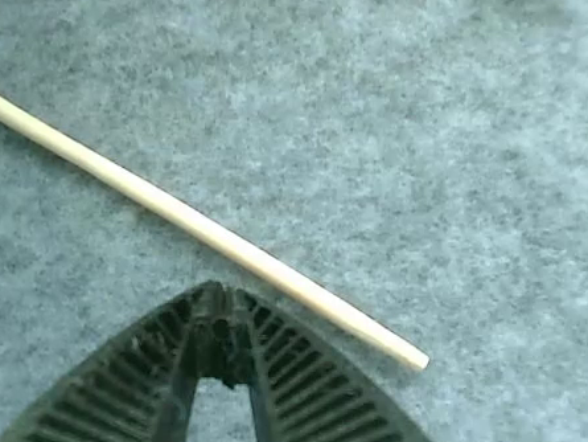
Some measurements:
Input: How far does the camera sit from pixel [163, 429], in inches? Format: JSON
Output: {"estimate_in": 3.5}
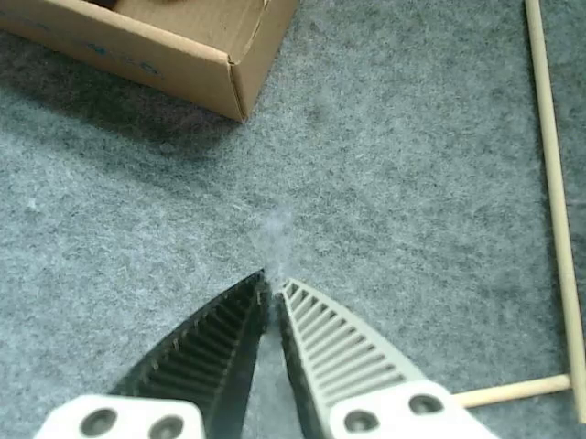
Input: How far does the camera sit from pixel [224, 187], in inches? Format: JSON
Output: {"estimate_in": 7.2}
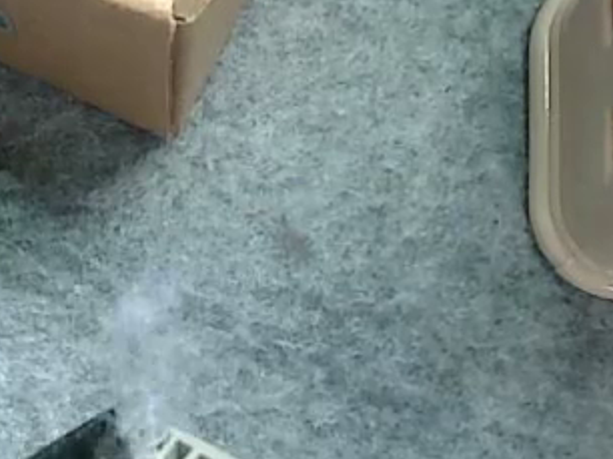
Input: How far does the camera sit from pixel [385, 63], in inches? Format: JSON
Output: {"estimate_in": 8.1}
